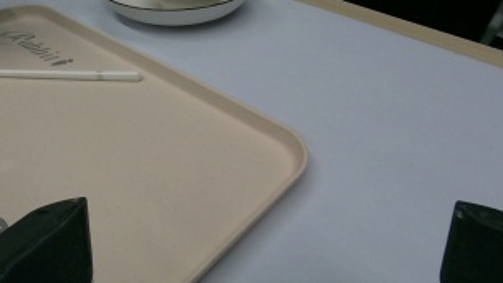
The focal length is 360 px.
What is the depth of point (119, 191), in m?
0.231
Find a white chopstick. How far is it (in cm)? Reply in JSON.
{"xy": [12, 73], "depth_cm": 31.8}
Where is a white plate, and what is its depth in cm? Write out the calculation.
Location: (156, 12)
Edge pixels: (113, 4), (240, 4)
Apparent span = 240 - 113 = 127 px
Actual span: about 13.3 cm
Distance = focal length * actual span / apparent span = 360 * 13.3 / 127 = 37.7 cm
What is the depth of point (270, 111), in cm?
29.7
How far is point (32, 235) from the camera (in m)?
0.069
